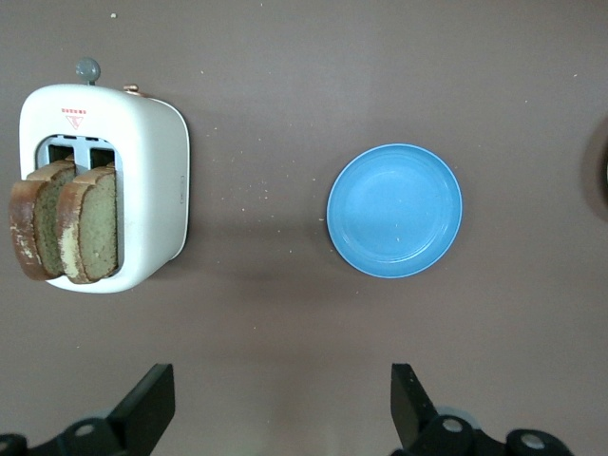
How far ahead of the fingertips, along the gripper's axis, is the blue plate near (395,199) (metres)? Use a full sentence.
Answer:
Along where the gripper points, the separation between its tips and the blue plate is 0.39 metres.
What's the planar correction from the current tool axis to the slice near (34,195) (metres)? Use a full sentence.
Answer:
The alignment correction needed for the slice near (34,195) in the gripper frame is 0.23 metres left and 0.08 metres up.
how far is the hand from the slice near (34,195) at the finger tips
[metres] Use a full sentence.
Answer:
The distance from the fingertips to the slice near (34,195) is 0.29 metres.
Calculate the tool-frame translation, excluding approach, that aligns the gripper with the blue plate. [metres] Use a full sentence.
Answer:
The horizontal and vertical correction to target the blue plate is 0.14 metres right and 0.08 metres up.
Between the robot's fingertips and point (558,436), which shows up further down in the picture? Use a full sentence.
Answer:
In the picture, point (558,436) appears further down.
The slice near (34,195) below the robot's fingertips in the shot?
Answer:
No.
